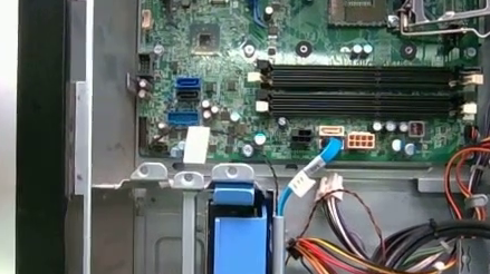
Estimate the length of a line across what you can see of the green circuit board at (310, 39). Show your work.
True size ~ 24.3 cm
Edges: (140, 38), (477, 41)
Size in the image = sqrt((477 - 140)**2 + (41 - 38)**2) = 337 px
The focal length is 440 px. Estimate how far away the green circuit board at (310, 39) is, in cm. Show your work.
Depth = focal length * true size / size in the image = 440 * 24.3 / 337 = 31.7 cm
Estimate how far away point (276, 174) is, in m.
0.325
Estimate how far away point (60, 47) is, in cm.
16.7
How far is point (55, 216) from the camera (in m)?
0.168
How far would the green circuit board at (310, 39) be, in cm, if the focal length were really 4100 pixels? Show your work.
Depth = focal length * true size / size in the image = 4100 * 24.3 / 337 = 295.6 cm
